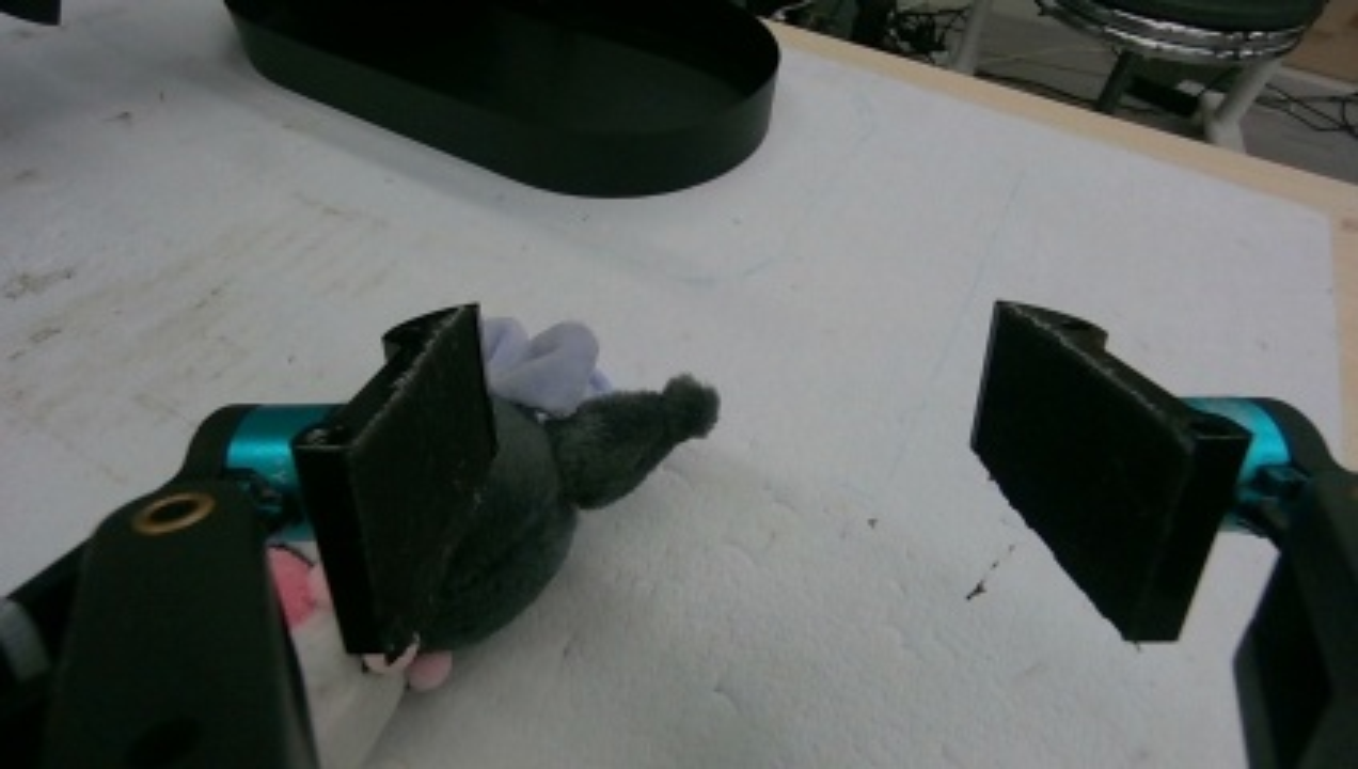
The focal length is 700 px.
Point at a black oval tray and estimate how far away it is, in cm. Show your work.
Location: (600, 97)
Opposite edges: (312, 97), (770, 97)
Size in pixels = 770 - 312 = 458 px
Physical size ~ 21.5 cm
Distance = focal length * physical size / size in pixels = 700 * 21.5 / 458 = 32.9 cm
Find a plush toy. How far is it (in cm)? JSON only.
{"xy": [587, 437], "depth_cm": 15.2}
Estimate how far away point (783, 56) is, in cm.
38.1
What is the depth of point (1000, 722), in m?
0.16
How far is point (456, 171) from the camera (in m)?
0.30
